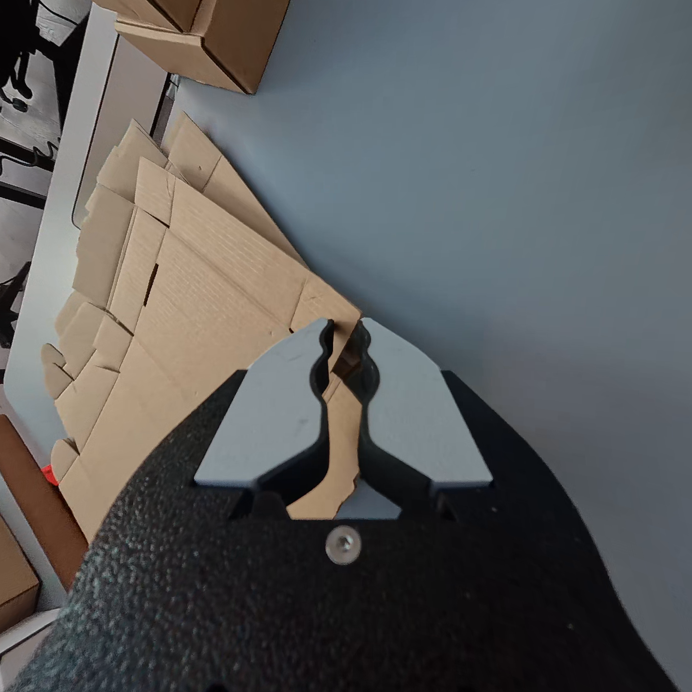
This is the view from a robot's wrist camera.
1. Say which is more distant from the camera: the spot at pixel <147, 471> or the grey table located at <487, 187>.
Of the two, the spot at pixel <147, 471> and the grey table located at <487, 187>, the farther is the grey table located at <487, 187>.
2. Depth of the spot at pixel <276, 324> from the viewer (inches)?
From where the picture was taken, the spot at pixel <276, 324> is about 7.5 inches away.
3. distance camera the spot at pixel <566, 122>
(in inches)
The estimated depth of the spot at pixel <566, 122> from the camera is 5.4 inches.
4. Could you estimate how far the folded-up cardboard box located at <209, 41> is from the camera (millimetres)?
The folded-up cardboard box located at <209, 41> appears at a camera distance of 180 millimetres.
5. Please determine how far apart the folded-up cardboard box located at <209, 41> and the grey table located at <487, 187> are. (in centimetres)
Measured point to point, the folded-up cardboard box located at <209, 41> and the grey table located at <487, 187> are 19.2 centimetres apart.
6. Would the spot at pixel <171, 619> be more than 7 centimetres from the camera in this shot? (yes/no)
no
